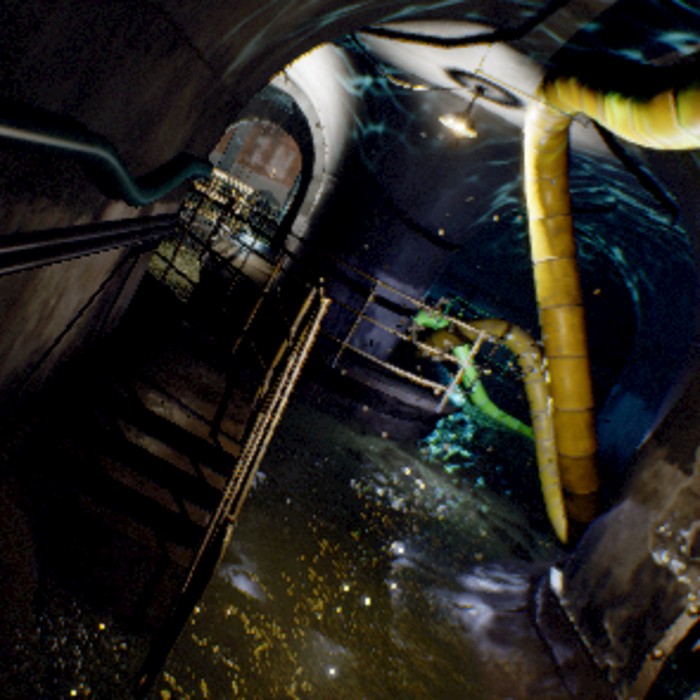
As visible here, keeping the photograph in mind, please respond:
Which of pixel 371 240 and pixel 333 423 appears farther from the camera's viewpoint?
pixel 371 240

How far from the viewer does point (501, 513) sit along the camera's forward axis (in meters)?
11.2

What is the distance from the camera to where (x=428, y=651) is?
6.33 metres

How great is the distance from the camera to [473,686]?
6.12 m

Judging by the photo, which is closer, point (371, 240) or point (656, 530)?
point (656, 530)

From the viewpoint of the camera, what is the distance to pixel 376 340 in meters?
12.2

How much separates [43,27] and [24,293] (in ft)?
5.51

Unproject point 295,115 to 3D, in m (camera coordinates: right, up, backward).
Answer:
(-1.77, 7.55, -23.77)

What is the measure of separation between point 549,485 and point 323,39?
8.19m

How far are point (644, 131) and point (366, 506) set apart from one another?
5.89 meters

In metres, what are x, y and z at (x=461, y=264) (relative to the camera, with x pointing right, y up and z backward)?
(2.79, 2.27, -20.20)

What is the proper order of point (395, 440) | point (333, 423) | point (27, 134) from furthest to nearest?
point (395, 440), point (333, 423), point (27, 134)

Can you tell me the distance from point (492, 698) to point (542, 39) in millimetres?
4991

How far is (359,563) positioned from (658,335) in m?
9.90

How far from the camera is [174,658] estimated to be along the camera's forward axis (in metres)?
4.70

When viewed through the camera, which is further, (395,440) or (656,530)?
(395,440)

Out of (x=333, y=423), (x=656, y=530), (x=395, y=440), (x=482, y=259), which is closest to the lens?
(x=656, y=530)

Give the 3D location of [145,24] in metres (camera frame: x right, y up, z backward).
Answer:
(-0.81, 1.29, -2.82)

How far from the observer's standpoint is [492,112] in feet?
32.1

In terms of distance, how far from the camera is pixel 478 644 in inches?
265

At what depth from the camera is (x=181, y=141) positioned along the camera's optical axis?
192 inches

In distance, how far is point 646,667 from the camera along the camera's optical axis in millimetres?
4405

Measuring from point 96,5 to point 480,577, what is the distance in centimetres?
701
